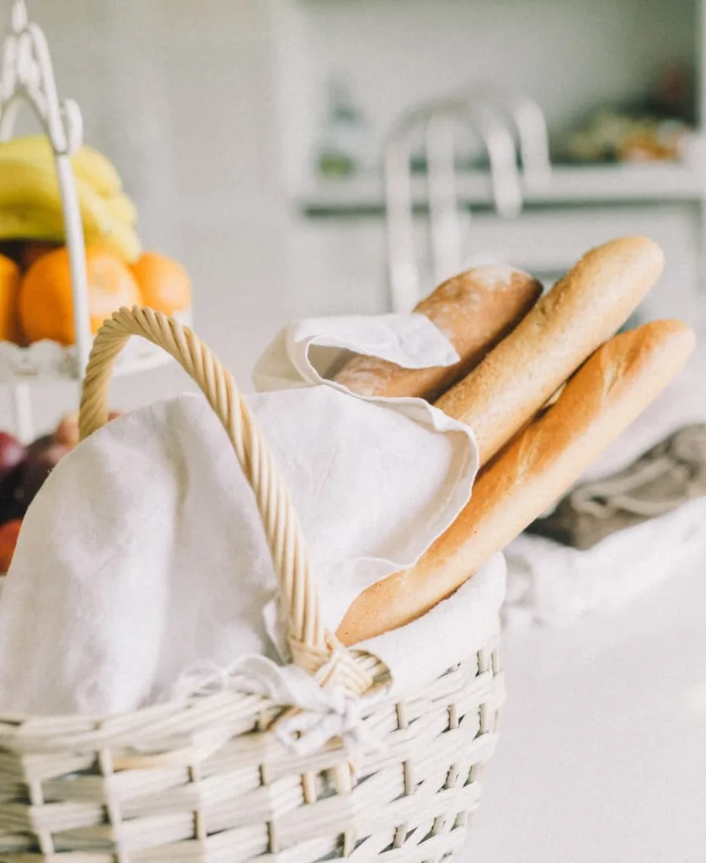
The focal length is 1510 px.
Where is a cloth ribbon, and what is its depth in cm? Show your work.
Pixel: (294, 694)
Opposite edges: (190, 667), (384, 746)
Apparent size = √((384 - 190)² + (746 - 667)²) = 209 px
Actual size ≈ 10.1 cm
Depth = focal length × actual size / apparent size = 1510 × 10.1 / 209 = 73.0 cm
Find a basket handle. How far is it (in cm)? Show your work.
Pixel: (252, 467)
Opposite edges: (122, 309), (366, 687)
Apparent size = √((366 - 122)² + (687 - 309)²) = 450 px
Actual size ≈ 21.8 cm
Depth = focal length × actual size / apparent size = 1510 × 21.8 / 450 = 73.2 cm
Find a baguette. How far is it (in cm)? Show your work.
Pixel: (530, 474)
Opposite edges: (344, 642), (682, 324)
Apparent size = √((682 - 344)² + (642 - 324)²) = 464 px
Actual size ≈ 27.5 cm
Depth = focal length × actual size / apparent size = 1510 × 27.5 / 464 = 89.5 cm
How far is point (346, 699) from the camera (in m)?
0.731
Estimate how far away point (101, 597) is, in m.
0.766
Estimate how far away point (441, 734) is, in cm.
79.3
